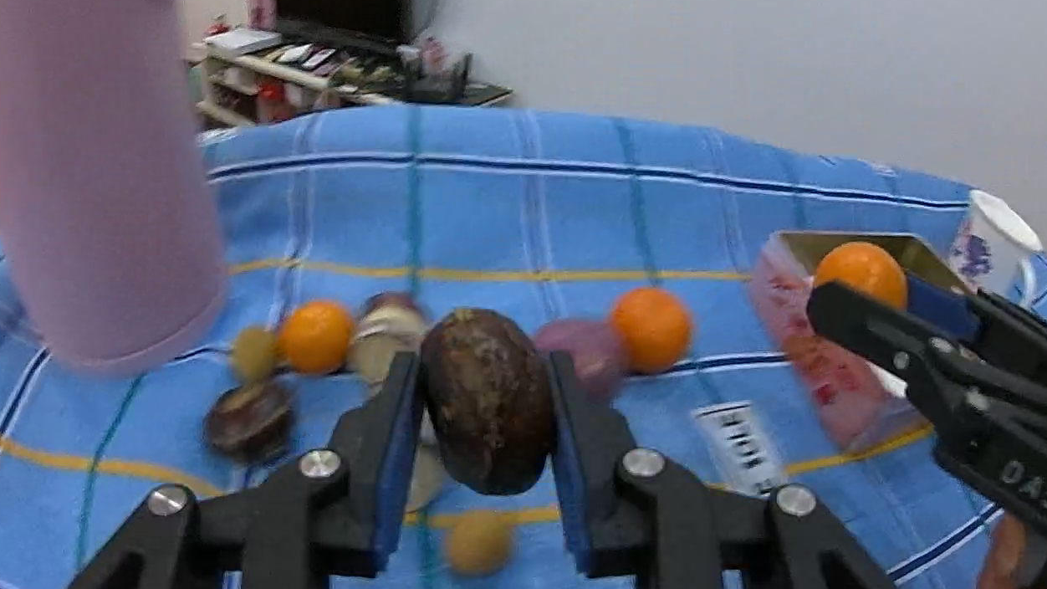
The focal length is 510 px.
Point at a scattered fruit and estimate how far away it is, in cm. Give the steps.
Pixel: (317, 336)
Edges: (316, 300), (316, 375)
Size in pixels = 375 - 300 = 75 px
Actual size ≈ 3.6 cm
Distance = focal length * actual size / size in pixels = 510 * 3.6 / 75 = 24.5 cm
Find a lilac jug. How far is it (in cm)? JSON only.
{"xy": [70, 169], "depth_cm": 16.5}
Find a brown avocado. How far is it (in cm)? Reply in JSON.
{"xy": [488, 399], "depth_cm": 9.2}
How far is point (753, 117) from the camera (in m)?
1.216
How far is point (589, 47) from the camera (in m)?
1.413
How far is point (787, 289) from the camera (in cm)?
27.8
